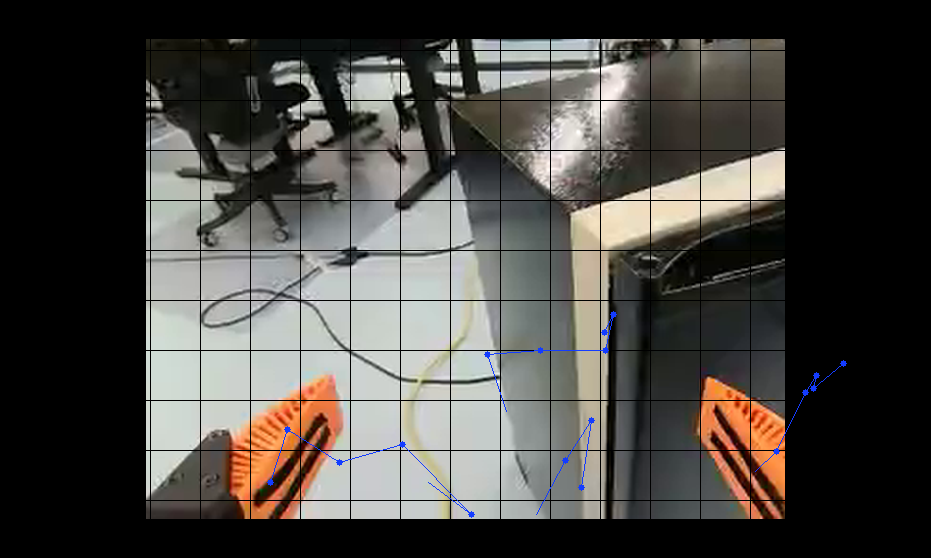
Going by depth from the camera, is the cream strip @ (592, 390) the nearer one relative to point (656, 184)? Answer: No.
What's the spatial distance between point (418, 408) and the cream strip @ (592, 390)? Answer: Approx. 2.9 ft.
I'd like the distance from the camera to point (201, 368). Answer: Approx. 4.9 ft.
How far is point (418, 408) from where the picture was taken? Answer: Approx. 3.8 ft.
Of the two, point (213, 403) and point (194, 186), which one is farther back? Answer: Point (194, 186).
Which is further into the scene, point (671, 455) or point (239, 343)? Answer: Point (239, 343).
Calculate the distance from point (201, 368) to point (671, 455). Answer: Approx. 4.9 ft.
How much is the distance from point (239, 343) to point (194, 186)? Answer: Approx. 5.8 ft.
